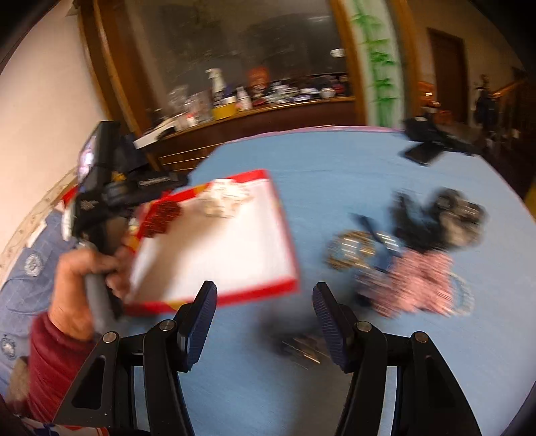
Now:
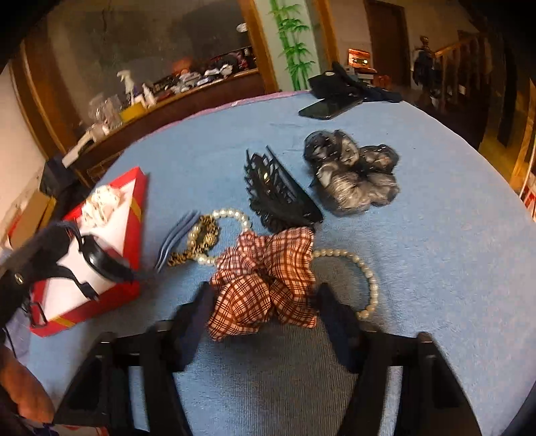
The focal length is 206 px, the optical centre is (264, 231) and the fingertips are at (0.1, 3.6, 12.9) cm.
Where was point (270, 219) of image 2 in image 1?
[414, 244]
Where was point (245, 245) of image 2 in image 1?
[415, 259]
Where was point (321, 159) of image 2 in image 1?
[443, 207]
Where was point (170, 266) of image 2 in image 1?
[334, 268]
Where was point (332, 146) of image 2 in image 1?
[450, 200]
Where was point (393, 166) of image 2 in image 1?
[483, 220]
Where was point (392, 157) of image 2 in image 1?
[483, 214]
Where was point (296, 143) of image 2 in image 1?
[412, 185]
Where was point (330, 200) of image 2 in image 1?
[446, 237]
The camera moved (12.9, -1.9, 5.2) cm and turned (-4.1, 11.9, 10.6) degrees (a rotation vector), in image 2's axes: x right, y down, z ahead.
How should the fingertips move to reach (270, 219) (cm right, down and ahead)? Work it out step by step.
Same point in image 1: (414, 244)
Lens distortion: too large to triangulate
Depth ~ 18.2 cm
Right of the camera = (x - centre x) * depth / focal length = (270 - 264) * 18.2 / 206 = 0.5 cm
Down from the camera = (y - centre y) * depth / focal length = (219 - 231) * 18.2 / 206 = -1.1 cm
Offset = (right, down, depth) - fingertips = (0.5, -1.1, 18.2) - (0.1, 3.6, 12.9) = (0.4, -4.7, 5.3) cm
Between the fingers? no
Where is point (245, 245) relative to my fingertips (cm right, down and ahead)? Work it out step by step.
Same point in image 1: (415, 259)
Lens distortion: too large to triangulate
Depth ~ 14.6 cm
Right of the camera = (x - centre x) * depth / focal length = (245 - 264) * 14.6 / 206 = -1.3 cm
Down from the camera = (y - centre y) * depth / focal length = (245 - 231) * 14.6 / 206 = 1.0 cm
Offset = (right, down, depth) - fingertips = (-1.3, 1.0, 14.6) - (0.1, 3.6, 12.9) = (-1.4, -2.6, 1.7) cm
Between the fingers? no
